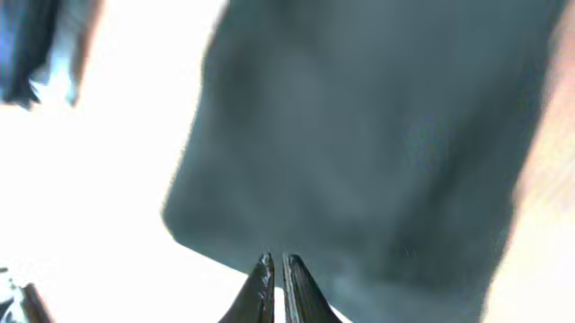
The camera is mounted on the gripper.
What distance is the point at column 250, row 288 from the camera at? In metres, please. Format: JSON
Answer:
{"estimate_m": 0.069}
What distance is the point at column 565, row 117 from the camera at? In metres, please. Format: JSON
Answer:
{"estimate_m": 0.107}
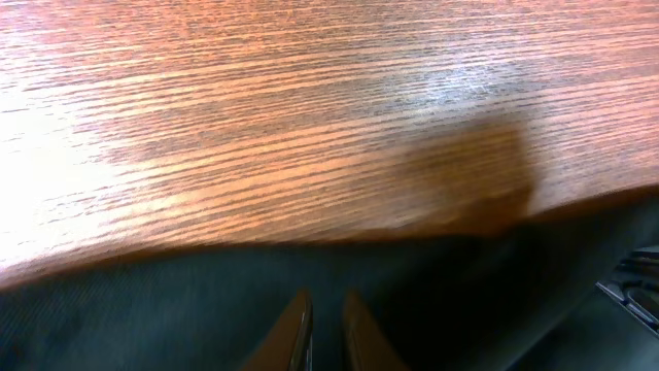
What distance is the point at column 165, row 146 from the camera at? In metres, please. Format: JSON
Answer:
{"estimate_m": 0.105}
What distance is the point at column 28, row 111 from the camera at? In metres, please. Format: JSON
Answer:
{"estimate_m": 0.093}
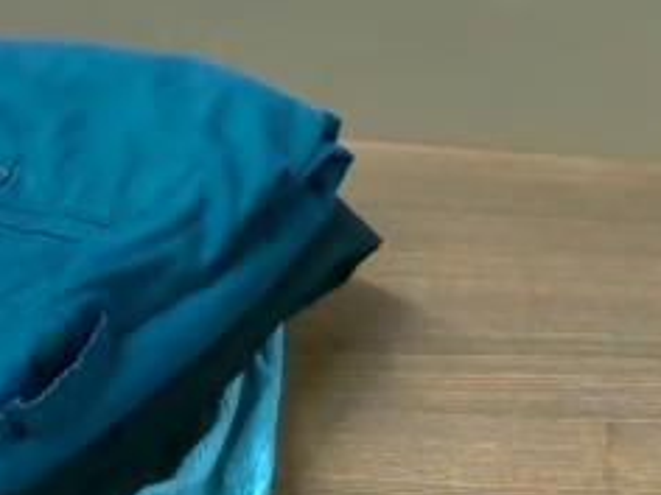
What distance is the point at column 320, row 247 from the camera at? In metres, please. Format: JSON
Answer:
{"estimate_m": 0.371}
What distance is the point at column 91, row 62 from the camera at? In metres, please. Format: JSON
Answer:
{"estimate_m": 0.412}
